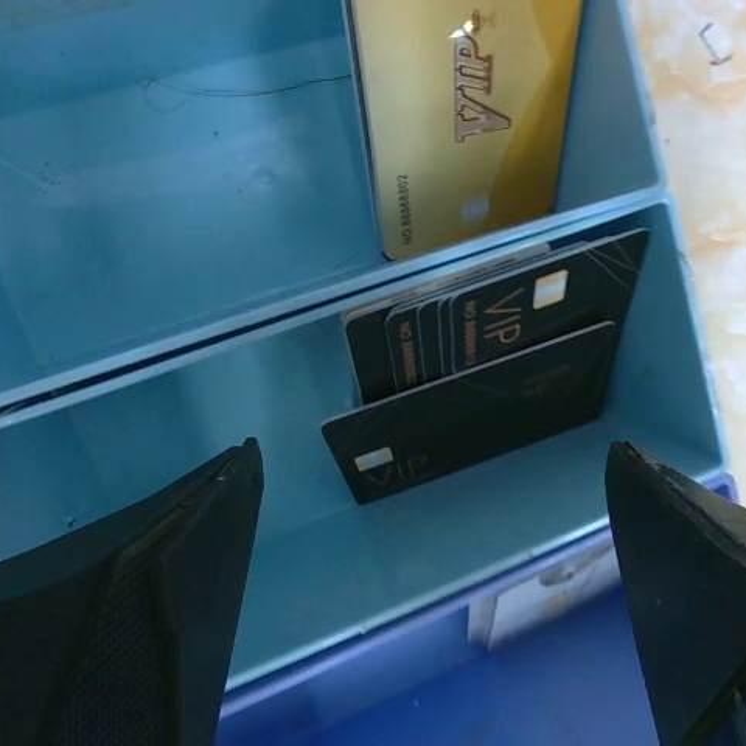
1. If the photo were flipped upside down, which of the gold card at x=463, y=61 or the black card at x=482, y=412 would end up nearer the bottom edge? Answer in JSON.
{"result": "the gold card"}
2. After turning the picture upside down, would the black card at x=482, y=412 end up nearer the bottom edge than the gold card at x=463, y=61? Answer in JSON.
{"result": "no"}
